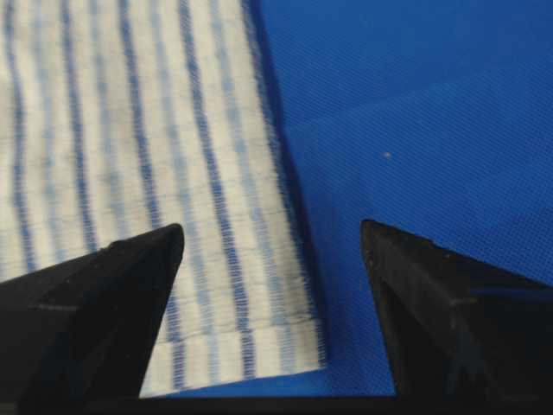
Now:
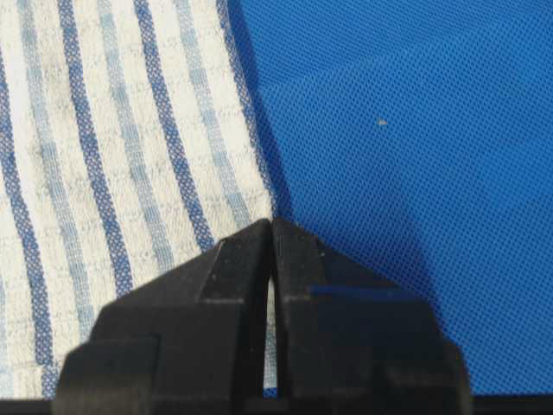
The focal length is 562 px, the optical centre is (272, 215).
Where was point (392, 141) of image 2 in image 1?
[395, 169]
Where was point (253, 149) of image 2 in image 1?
[276, 175]
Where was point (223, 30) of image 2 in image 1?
[256, 80]
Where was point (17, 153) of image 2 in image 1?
[89, 180]
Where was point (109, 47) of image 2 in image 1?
[163, 94]
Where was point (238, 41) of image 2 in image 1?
[268, 89]
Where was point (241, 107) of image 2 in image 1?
[267, 141]
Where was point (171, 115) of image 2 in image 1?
[210, 146]
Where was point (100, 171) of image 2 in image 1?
[152, 194]
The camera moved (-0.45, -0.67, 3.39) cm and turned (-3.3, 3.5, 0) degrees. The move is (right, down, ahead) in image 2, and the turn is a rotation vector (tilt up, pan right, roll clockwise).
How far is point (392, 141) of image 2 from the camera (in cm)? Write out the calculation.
Same point in image 1: (395, 169)
Lens distortion: small
With the camera's turn undone = (395, 169) rotated by (3.3, -3.5, 0) degrees = (360, 137)
Parallax in x = 360 - 392 = -32 px
Pixels from centre = 360 - 272 = 88 px
Depth = (focal length × move right - pixels from centre × move ahead) / parallax = (562 × (-0.45) - 88 × 3.39) / (-32) = (-252.9 - 298.32) / (-32) = -551.22 / (-32) = 17.2 cm
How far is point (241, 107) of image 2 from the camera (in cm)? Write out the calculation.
Same point in image 1: (267, 141)
Lens distortion: small
With the camera's turn undone = (267, 141) rotated by (3.3, -3.5, 0) degrees = (232, 108)
Parallax in x = 232 - 241 = -9 px, too small to triangulate
Depth ≈ 16.8 cm
